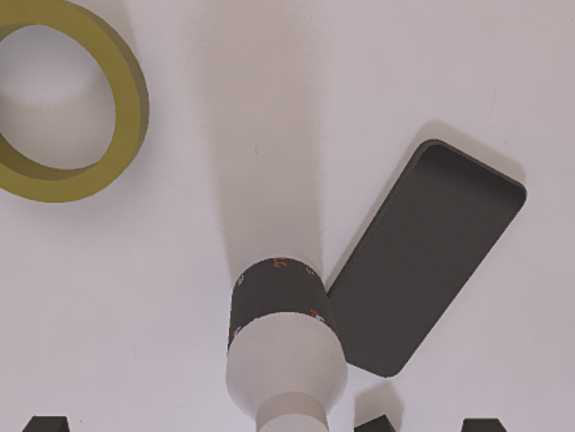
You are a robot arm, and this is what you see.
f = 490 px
how much behind the bottle at [284, 356] is the surface at [187, 254]
A) 43 millimeters
B) 20 millimeters
C) 92 millimeters
Answer: C)
Depth of the phone at [419, 254] minus depth of the surface at [13, 78]?
A) 72 millimeters
B) 42 millimeters
Answer: B)
the depth at the surface at [471, 117]?
A) 146 millimeters
B) 285 millimeters
Answer: B)
how far away is the surface at [349, 75] from the camera in this shot
A) 273 millimeters
B) 539 millimeters
Answer: A)
Give me the range from the camera to the surface at [474, 63].
A) 600 millimeters
B) 275 millimeters
Answer: B)
Camera distance of the surface at [570, 431]?
A) 609 millimeters
B) 370 millimeters
Answer: B)
how far apart the phone at [419, 254] and the bottle at [284, 356]
A) 652 millimeters
B) 222 millimeters
C) 129 millimeters
D) 380 millimeters
Answer: C)
Report the depth value at the surface at [530, 144].
A) 115 millimeters
B) 183 millimeters
C) 293 millimeters
Answer: C)
